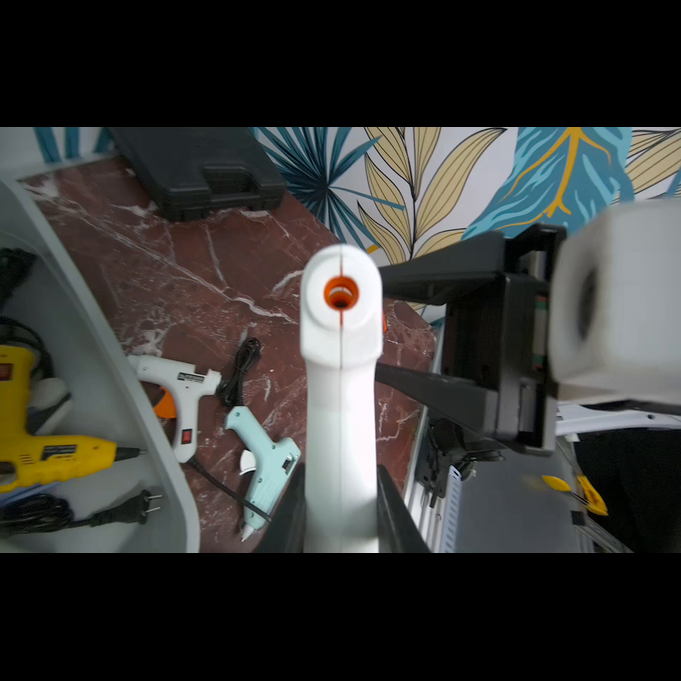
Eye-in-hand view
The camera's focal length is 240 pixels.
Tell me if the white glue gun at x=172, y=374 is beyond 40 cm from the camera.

Nope

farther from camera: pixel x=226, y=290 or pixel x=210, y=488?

pixel x=226, y=290

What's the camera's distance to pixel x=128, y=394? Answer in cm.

21.6

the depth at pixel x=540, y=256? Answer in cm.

11.3

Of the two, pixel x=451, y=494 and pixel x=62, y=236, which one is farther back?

pixel x=451, y=494

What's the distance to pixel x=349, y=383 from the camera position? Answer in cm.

7.3

